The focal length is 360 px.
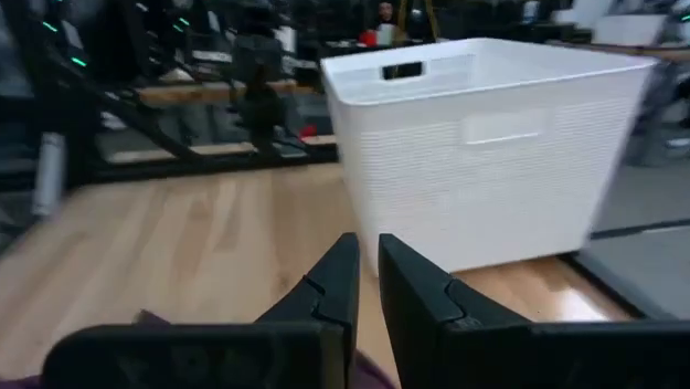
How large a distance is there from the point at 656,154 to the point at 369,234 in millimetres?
3555

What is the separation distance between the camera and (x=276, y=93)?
674 millimetres

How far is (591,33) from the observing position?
334.5 centimetres

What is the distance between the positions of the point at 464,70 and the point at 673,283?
1730 millimetres

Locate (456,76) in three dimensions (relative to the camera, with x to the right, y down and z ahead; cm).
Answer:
(20.5, -21.7, 66.1)

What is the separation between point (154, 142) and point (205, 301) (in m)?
0.434

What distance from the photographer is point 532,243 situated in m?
0.419

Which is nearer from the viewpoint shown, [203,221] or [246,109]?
[203,221]

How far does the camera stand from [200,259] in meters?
0.474

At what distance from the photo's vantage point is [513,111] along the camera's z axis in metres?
0.326

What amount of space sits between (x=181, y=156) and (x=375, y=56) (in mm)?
431

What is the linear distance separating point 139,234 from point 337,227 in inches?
11.65

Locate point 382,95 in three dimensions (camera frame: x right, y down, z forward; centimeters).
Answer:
(6.8, -18.1, 65.7)

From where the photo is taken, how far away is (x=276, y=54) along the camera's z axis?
19.81 inches

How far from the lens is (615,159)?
0.374m

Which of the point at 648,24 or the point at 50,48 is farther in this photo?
the point at 648,24

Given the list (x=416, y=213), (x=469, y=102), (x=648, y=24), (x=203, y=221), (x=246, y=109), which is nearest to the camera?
(x=469, y=102)

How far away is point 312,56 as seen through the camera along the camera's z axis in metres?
0.544

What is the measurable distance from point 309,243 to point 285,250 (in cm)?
3.5

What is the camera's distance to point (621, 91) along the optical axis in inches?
12.99

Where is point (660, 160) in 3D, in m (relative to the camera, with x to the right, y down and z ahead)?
(2.538, -0.270, 2.884)

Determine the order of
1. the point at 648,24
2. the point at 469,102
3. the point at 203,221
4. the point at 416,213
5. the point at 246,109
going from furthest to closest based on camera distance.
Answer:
the point at 648,24, the point at 246,109, the point at 203,221, the point at 416,213, the point at 469,102
